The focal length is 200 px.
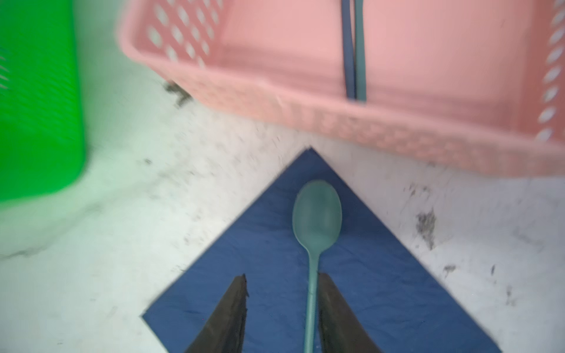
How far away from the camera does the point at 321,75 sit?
184 mm

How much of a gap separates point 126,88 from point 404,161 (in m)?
0.281

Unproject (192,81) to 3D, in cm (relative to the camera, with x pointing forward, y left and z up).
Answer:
(13.0, 5.7, 5.5)

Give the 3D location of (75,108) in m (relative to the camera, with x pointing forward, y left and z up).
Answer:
(0.196, 0.201, 0.058)

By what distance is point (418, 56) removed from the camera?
0.177 metres

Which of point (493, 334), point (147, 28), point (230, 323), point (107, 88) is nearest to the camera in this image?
point (230, 323)

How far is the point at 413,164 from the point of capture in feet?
0.556

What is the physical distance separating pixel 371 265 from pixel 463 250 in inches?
2.85

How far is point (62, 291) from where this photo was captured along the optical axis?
0.190m

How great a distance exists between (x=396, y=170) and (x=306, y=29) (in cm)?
14.9

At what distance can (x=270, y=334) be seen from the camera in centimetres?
16.3

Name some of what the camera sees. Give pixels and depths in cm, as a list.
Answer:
- fork (348, 54): 18.1 cm
- dark blue paper napkin (382, 275): 15.9 cm
- teal spoon (316, 214): 15.3 cm

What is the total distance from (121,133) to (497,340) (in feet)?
1.190

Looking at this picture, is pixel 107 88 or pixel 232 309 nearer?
pixel 232 309

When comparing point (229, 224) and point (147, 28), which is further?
point (229, 224)

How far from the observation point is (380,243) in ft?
0.534

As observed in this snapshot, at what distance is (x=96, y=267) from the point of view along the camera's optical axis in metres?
0.190

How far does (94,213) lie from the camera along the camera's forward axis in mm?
196
